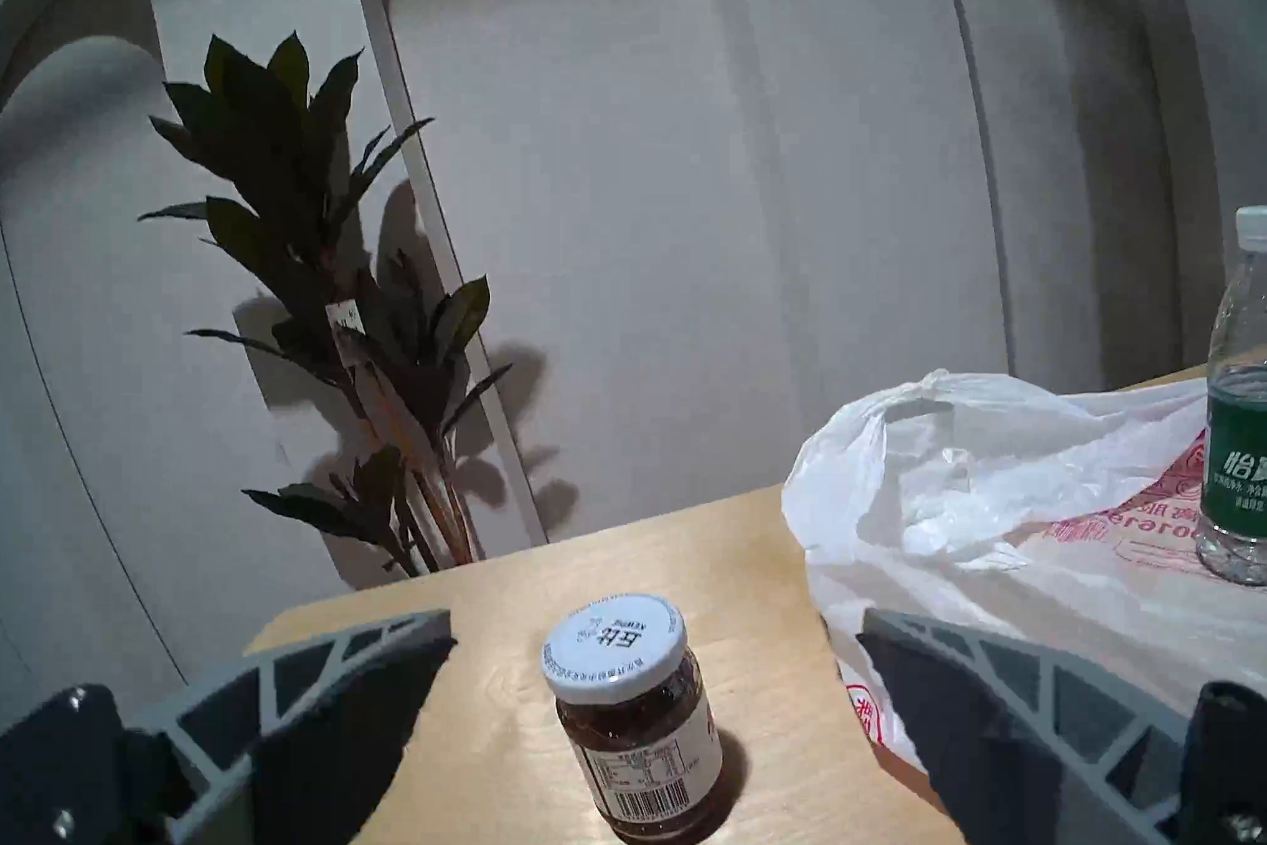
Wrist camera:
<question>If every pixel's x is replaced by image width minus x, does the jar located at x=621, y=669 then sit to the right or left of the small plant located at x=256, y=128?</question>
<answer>Left.</answer>
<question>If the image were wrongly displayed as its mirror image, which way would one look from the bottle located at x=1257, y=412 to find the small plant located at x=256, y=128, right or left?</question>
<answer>Right.</answer>
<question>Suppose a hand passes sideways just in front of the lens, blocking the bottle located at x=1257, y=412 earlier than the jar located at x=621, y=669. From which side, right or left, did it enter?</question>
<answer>Right.</answer>
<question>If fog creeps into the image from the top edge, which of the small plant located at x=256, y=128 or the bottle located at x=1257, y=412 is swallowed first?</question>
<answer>The small plant.</answer>
